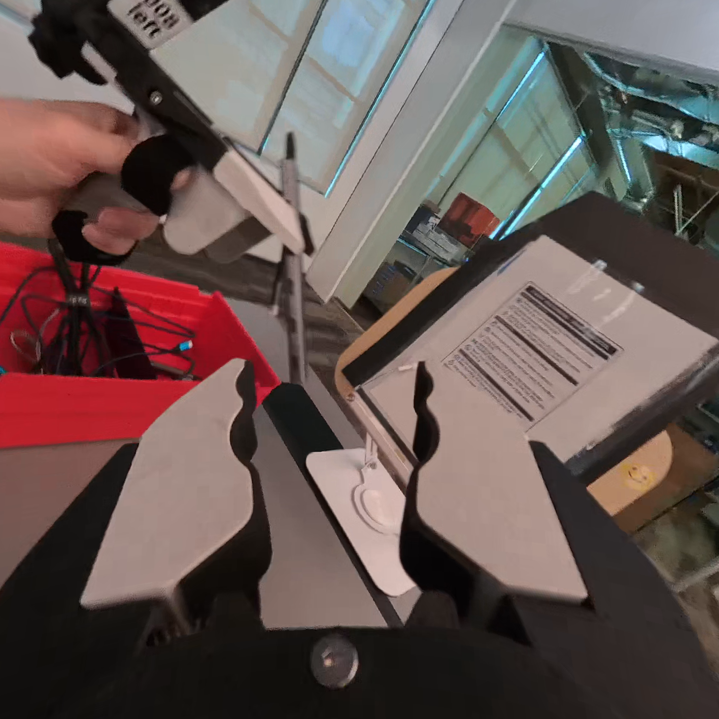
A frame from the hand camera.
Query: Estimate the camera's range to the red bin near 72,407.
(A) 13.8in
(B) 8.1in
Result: A
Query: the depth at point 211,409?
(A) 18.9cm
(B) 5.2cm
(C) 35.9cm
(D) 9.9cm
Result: D
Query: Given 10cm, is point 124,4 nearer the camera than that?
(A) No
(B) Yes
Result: A
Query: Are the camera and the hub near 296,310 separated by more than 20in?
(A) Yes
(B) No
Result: B
